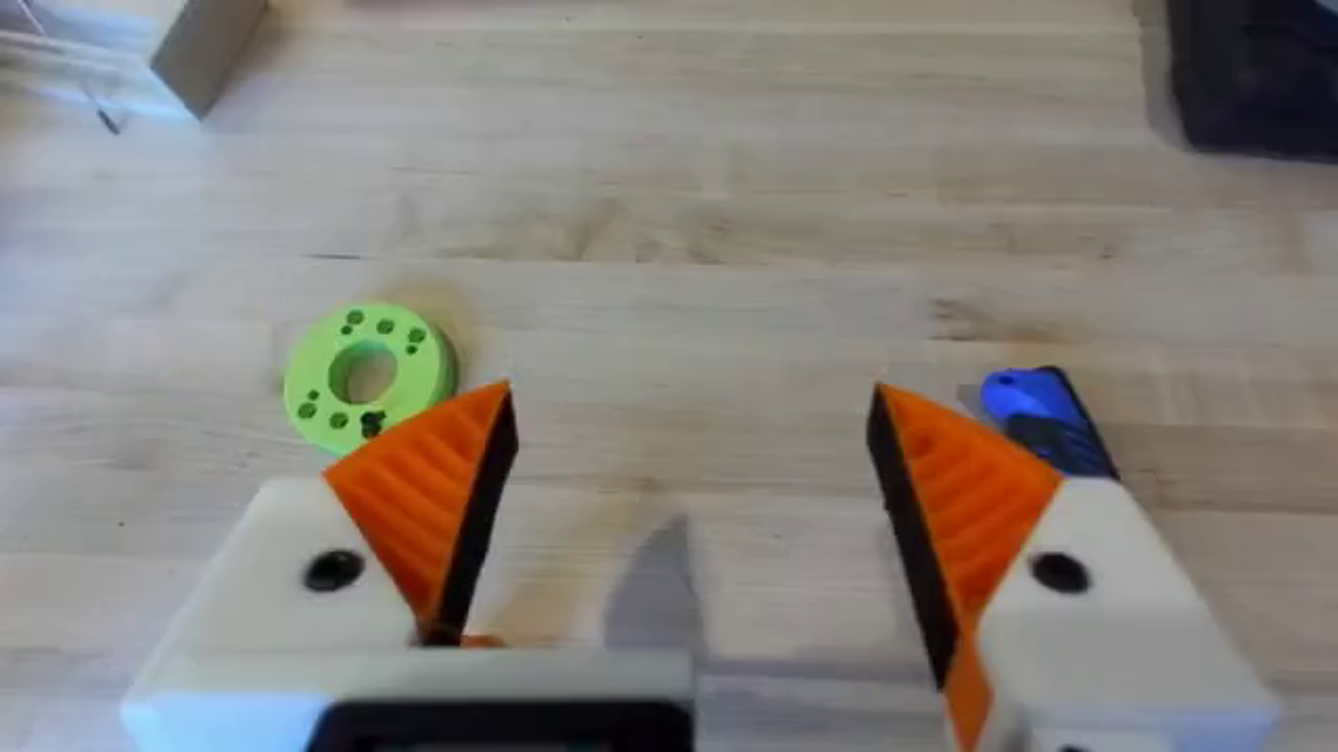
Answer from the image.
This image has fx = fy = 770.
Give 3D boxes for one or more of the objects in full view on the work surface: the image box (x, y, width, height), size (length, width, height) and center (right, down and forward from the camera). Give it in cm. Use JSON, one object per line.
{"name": "green round disc", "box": [284, 303, 174, 152], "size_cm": [9.0, 7.7, 2.1], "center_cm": [-16.8, 0.0, 43.1]}

